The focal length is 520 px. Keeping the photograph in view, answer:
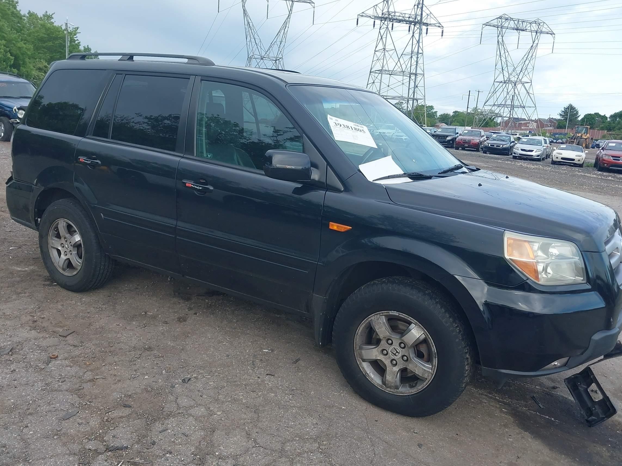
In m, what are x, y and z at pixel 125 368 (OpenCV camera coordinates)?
(-1.24, 0.90, 3.46)

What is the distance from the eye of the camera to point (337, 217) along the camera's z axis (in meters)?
3.16

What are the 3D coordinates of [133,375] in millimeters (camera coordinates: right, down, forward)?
(-1151, 929, 3377)

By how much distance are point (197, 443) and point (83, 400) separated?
0.82 metres

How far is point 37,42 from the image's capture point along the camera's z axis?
57714 mm

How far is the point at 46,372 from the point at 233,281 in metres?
1.33

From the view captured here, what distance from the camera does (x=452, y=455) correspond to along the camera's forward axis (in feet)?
9.29

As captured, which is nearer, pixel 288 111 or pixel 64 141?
pixel 288 111

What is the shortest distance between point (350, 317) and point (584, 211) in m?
1.57

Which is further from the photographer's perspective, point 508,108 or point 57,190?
point 508,108

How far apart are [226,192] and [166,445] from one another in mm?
1632

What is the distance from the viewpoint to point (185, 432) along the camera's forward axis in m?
2.84

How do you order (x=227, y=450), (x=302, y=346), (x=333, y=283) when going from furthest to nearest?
(x=302, y=346)
(x=333, y=283)
(x=227, y=450)

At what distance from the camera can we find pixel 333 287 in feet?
10.8

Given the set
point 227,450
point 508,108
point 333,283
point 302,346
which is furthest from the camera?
point 508,108

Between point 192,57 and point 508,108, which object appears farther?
point 508,108

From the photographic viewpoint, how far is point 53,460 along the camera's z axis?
101 inches

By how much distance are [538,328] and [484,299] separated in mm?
298

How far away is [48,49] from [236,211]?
65022 millimetres

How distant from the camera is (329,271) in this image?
3.23 m

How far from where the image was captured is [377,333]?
312 centimetres

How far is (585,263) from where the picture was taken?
109 inches

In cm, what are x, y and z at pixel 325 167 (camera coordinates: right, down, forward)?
(9, -41, 325)
